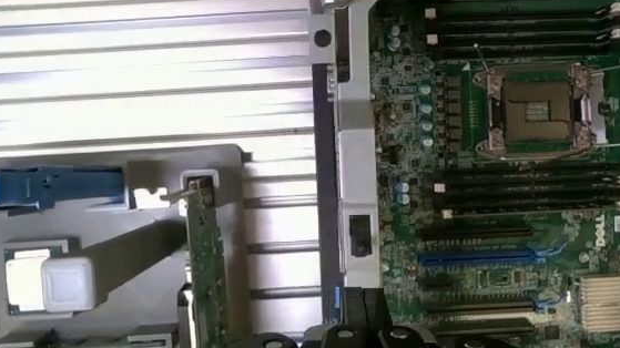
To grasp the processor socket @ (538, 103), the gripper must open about 79 millimetres.
